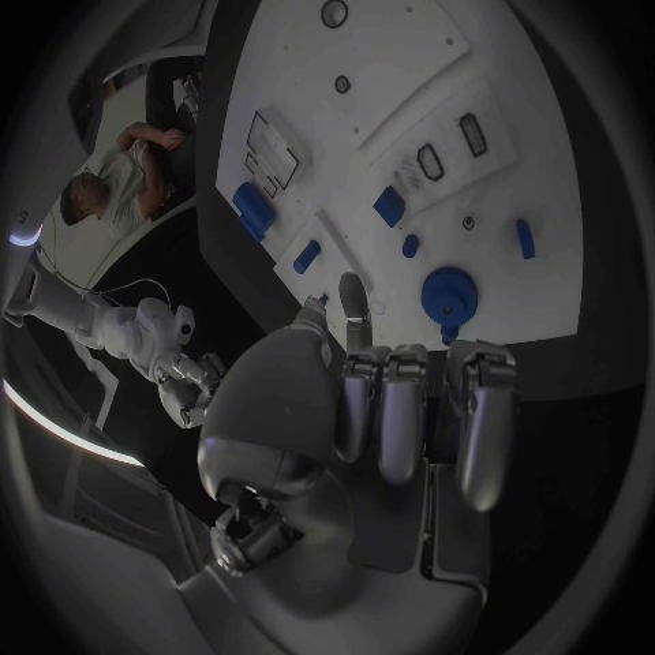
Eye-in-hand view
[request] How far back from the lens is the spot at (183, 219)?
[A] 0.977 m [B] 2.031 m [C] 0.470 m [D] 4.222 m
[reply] A
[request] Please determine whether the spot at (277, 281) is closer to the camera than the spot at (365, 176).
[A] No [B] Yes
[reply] A
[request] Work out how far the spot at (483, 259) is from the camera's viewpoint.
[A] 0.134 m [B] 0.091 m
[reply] A
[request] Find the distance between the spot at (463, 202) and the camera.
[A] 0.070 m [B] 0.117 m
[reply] B
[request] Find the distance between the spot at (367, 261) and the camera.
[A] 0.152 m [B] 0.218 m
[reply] B
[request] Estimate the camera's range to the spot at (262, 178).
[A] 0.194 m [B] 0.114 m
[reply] A
